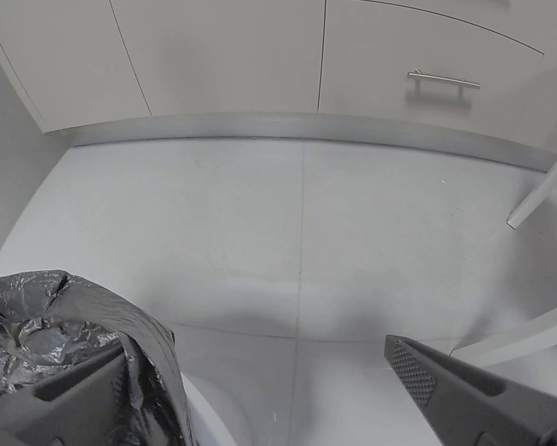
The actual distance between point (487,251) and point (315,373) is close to 0.42 m.
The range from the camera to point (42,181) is 0.55 m.
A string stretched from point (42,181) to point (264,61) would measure 0.74 m.
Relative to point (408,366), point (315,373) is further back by 0.23 m.
